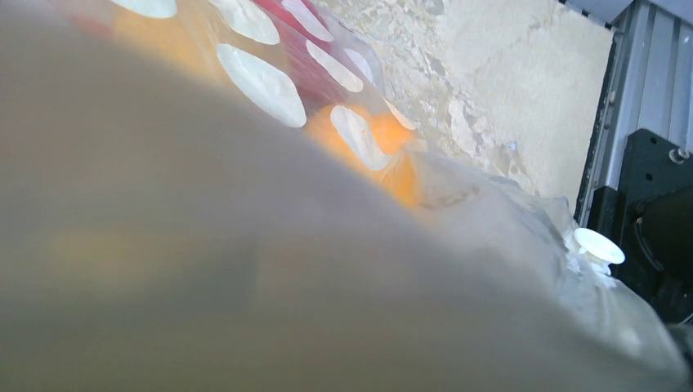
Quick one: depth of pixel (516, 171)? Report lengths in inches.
10.5 inches
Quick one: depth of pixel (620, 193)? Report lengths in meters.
0.270 meters
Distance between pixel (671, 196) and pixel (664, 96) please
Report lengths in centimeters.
16.0 centimeters
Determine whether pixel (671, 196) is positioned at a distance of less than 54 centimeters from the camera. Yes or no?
yes
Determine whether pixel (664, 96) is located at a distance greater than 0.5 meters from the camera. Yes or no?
no
